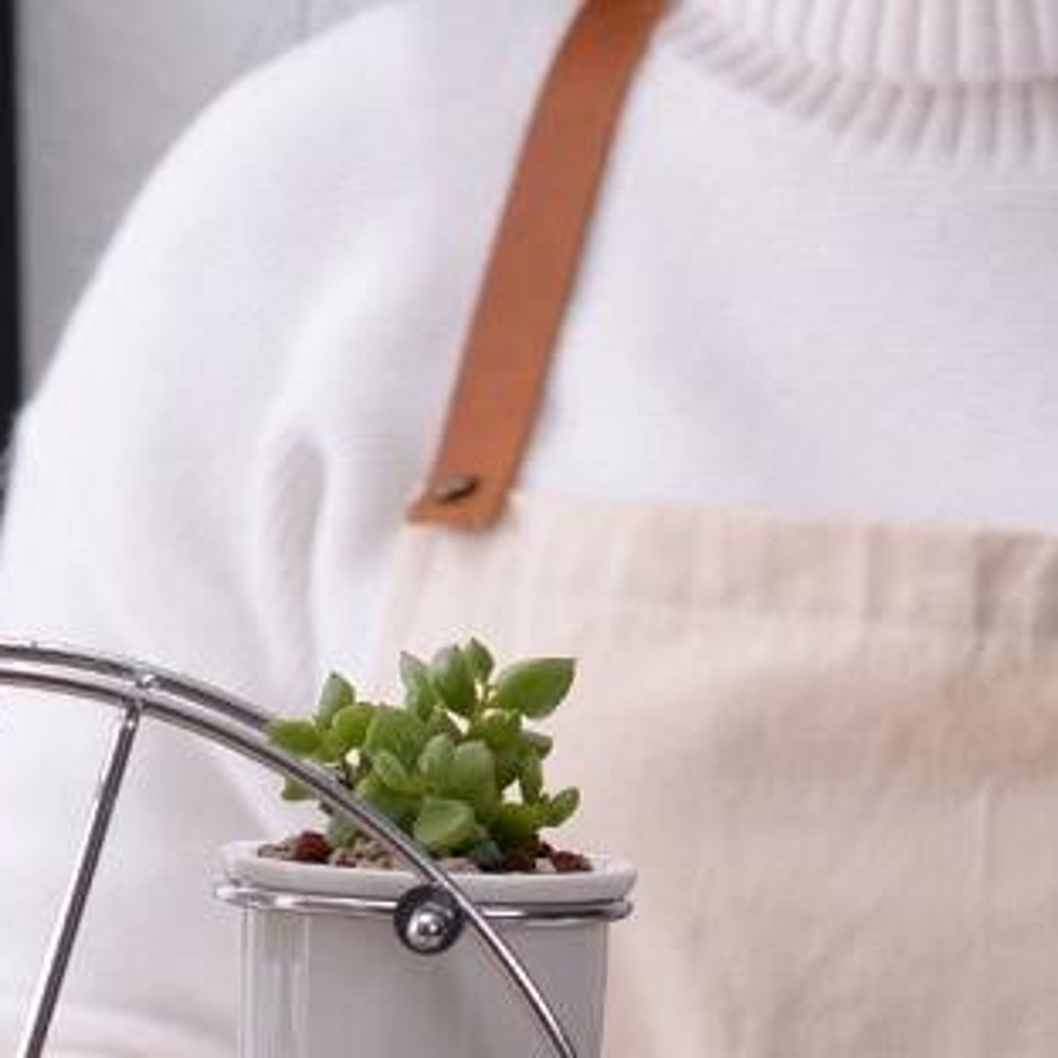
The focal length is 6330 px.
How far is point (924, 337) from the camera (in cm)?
158.2
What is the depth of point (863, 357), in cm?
158.6
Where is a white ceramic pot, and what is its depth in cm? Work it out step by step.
Pixel: (415, 1022)
Edge pixels: (239, 1005), (601, 1039)
Size in pixels = √((601 − 239)² + (1039 − 1005)²) = 364 px
Actual size ≈ 6.2 cm
Depth = focal length × actual size / size in pixels = 6330 × 6.2 / 364 = 107.8 cm
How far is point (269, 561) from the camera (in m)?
1.624
